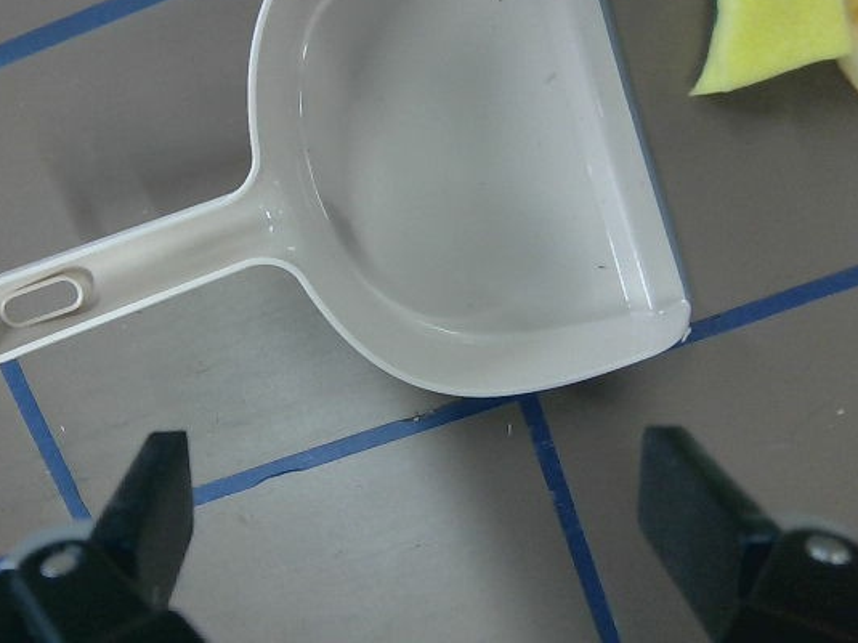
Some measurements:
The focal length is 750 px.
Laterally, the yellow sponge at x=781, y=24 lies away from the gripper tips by 15.8 cm right.
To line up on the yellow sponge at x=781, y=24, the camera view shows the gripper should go up.
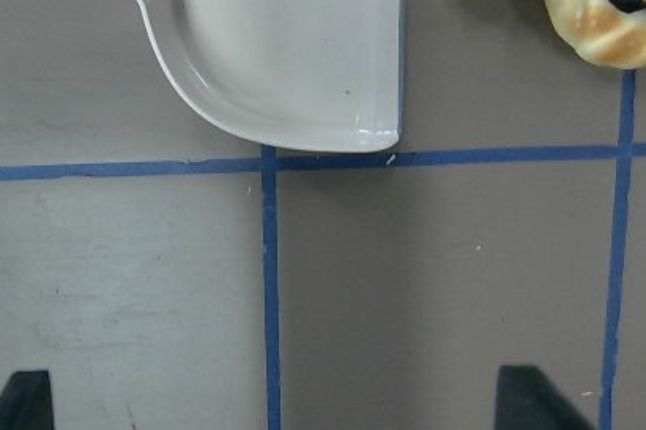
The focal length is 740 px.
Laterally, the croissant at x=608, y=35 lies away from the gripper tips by 22.1 cm right.
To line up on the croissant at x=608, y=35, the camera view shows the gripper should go up.
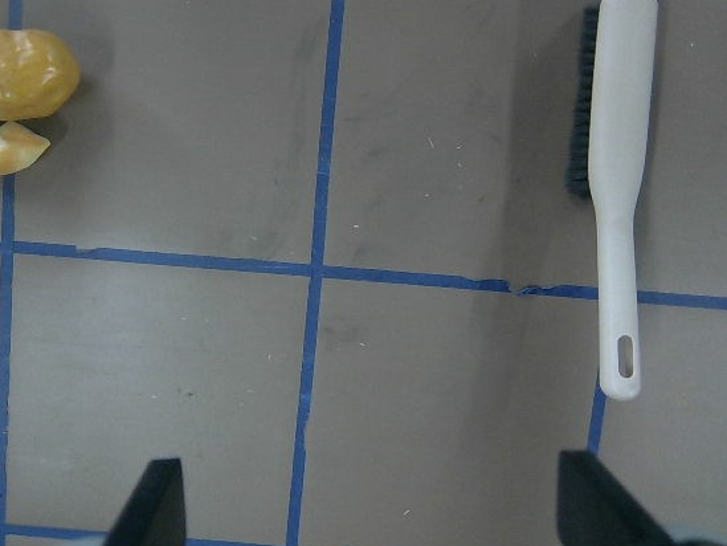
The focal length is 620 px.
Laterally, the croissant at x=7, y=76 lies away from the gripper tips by 22.6 cm left.
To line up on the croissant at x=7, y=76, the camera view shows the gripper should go up.
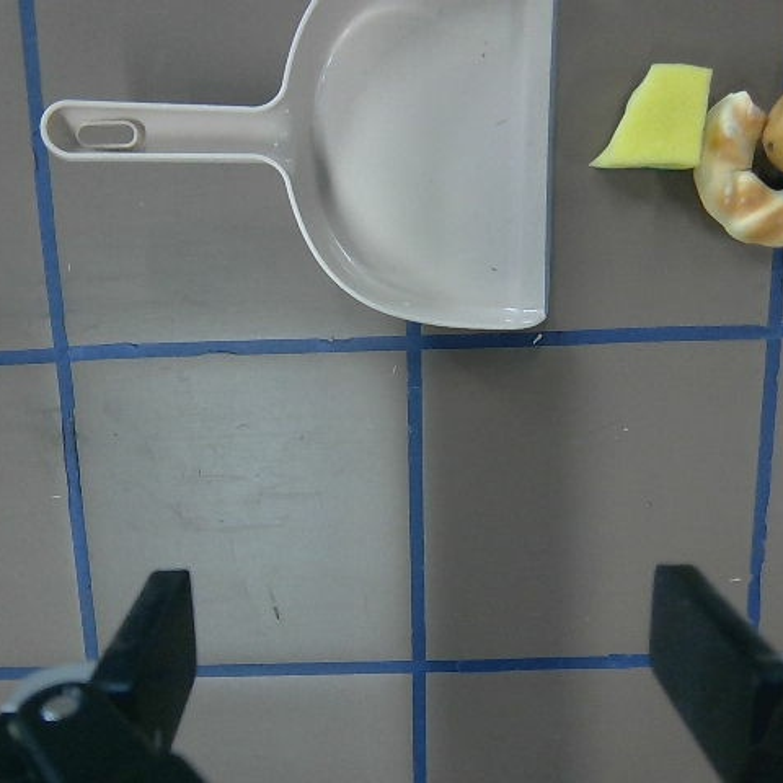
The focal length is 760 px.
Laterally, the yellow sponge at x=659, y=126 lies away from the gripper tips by 15.4 cm right.
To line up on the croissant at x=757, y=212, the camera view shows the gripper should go up.
